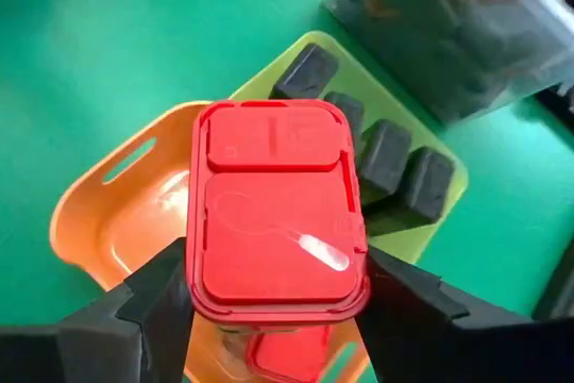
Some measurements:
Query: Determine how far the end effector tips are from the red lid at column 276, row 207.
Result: approx. 2.4 cm
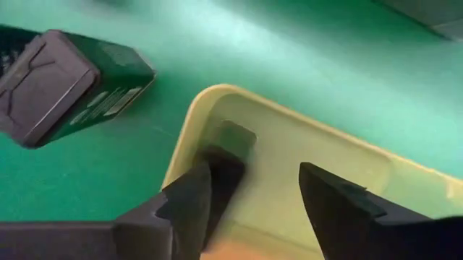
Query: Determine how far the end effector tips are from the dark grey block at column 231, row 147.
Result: approx. 9.3 cm
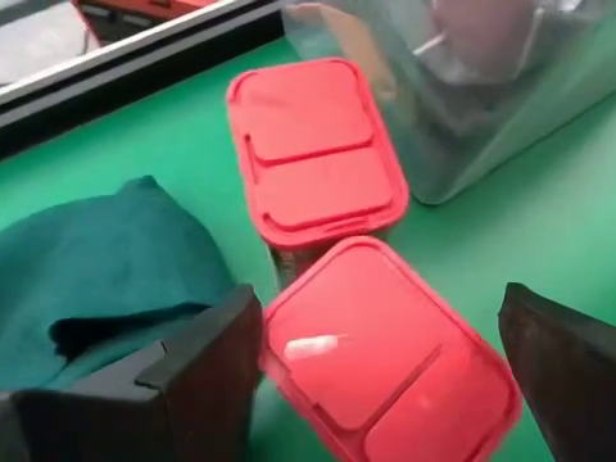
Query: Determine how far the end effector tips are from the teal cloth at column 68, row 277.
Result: approx. 11.2 cm
